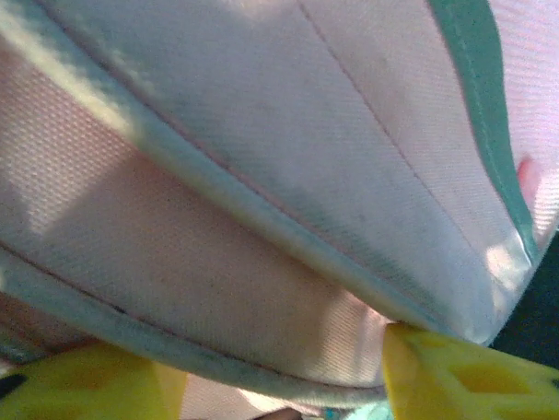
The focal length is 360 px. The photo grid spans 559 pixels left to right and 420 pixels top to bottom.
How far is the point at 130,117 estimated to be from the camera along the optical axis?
0.193 ft

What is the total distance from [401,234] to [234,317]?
0.044 metres

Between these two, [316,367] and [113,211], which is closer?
[113,211]

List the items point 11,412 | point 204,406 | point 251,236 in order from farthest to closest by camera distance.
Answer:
point 204,406, point 251,236, point 11,412

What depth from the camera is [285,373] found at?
8.3cm

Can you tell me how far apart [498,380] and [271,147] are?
6.0 centimetres

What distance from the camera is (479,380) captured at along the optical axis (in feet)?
0.224

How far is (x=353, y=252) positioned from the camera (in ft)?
0.260

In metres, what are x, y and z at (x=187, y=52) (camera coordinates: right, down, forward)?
(-0.016, -0.027, 0.061)

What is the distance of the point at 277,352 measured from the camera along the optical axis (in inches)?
3.23

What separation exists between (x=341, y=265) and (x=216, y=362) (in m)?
0.033

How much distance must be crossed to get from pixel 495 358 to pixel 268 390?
4.7cm

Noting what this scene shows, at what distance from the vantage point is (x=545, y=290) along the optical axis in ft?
1.832

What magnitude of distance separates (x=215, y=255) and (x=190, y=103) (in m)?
0.030

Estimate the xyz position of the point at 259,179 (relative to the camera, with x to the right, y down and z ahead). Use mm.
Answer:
(-4, -6, 69)

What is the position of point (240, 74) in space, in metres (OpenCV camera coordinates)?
(-0.007, -0.025, 0.065)

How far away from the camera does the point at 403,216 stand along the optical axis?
86mm

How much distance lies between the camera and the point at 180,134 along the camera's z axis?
0.062 metres

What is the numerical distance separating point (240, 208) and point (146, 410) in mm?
40

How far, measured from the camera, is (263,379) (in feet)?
0.257

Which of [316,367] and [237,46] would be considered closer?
[237,46]

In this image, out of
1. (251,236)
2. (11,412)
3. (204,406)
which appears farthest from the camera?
(204,406)
